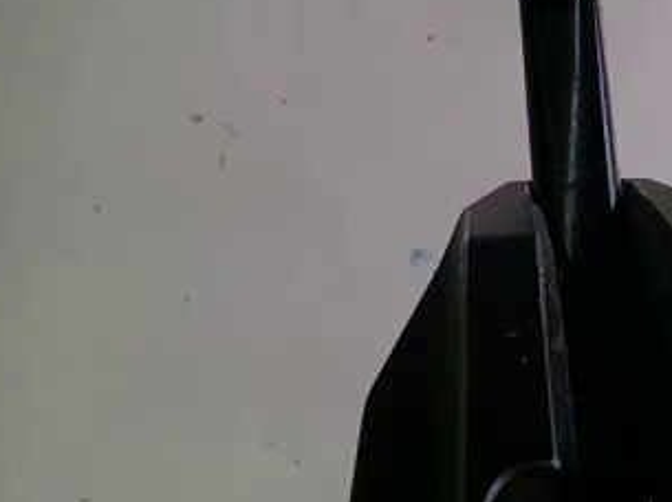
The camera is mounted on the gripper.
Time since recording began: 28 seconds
what is the distance from camera to the spot located at column 558, row 51 minus the distance to the point at column 492, row 300
~27 mm
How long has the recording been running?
It has been running for 28 seconds.
The point at column 609, row 203 or the point at column 404, row 375, farther from camera?
The point at column 609, row 203
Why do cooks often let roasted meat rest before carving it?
Resting helps the meat hold on to its juices when it is cut.
What's the depth to the point at column 457, row 289?
~73 mm
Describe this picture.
A black gripper with something long and dark at its tip is seen against a pale, plain surface dotted with small specks and a faint blue mark.
hey which is further back, the point at column 545, row 238 or the point at column 569, row 406
The point at column 545, row 238
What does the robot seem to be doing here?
Possibly holding a dark, thin object
